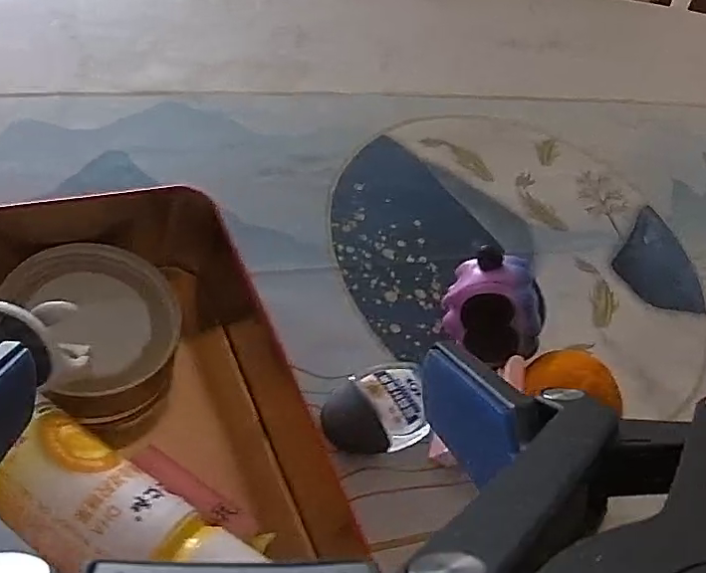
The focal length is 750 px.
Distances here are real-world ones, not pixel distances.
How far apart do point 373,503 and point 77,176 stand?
225 millimetres

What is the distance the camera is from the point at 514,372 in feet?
1.025

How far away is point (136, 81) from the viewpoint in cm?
43.5

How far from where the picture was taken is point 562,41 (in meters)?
0.612

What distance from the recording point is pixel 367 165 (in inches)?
17.23

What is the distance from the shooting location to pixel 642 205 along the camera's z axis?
1.590 feet

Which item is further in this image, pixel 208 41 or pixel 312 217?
pixel 208 41

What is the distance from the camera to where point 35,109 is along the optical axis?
396 mm

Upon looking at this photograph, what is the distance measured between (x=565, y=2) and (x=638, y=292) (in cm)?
36.8

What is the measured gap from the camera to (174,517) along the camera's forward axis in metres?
0.223

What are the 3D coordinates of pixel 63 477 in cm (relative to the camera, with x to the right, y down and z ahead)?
(-8.9, 6.3, 22.0)

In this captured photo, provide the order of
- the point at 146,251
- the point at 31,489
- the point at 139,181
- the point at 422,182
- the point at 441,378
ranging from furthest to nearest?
the point at 422,182 → the point at 139,181 → the point at 146,251 → the point at 31,489 → the point at 441,378

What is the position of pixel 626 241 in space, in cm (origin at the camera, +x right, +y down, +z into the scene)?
(17.6, -2.4, 45.6)

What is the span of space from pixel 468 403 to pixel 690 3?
132.2cm

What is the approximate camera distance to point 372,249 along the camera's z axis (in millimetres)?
395

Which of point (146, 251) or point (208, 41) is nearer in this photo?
point (146, 251)

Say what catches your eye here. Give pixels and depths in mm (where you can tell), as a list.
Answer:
- pink stick [194, 491]
- red tin box [227, 261]: 294 mm
- purple toy [488, 308]: 326 mm
- black cap [377, 408]: 314 mm
- round jar lid [95, 308]: 291 mm
- orange ball [572, 378]

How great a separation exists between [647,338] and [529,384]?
0.440ft
